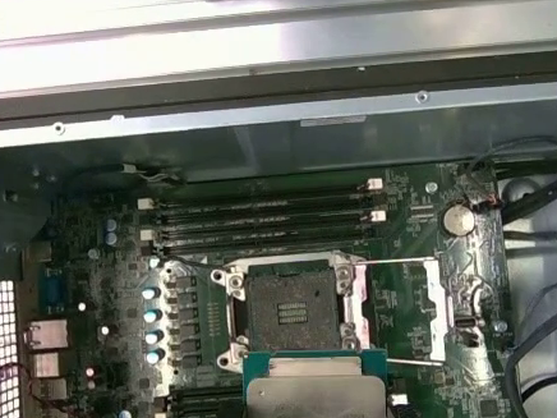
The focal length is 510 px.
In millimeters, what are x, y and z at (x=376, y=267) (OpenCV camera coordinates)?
(64, 39, 331)

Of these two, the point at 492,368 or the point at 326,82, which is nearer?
the point at 326,82

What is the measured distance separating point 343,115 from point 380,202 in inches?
5.46

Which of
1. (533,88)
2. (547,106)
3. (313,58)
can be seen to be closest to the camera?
(533,88)

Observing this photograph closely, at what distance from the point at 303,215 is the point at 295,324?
71 mm

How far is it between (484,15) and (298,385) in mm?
322

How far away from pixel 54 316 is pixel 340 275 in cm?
18.3

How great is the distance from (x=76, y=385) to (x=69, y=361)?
0.018 m

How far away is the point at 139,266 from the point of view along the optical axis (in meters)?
0.336

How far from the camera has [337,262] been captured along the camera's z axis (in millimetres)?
328

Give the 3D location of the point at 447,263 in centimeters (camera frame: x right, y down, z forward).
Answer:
(11.1, 3.6, 32.9)

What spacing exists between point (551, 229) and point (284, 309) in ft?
0.635

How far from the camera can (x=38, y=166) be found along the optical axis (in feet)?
0.886

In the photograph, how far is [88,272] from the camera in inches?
13.25

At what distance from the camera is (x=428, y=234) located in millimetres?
332

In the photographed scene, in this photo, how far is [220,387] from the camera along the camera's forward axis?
1.058ft

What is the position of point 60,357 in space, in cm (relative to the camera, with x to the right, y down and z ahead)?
(-13.3, 9.0, 30.6)

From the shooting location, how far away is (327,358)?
6.44 inches

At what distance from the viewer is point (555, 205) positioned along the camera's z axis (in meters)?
0.349

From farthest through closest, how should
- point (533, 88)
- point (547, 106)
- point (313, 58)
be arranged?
1. point (313, 58)
2. point (547, 106)
3. point (533, 88)

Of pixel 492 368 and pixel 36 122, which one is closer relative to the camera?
pixel 36 122

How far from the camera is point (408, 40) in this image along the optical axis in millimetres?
369

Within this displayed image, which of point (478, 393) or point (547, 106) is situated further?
point (478, 393)
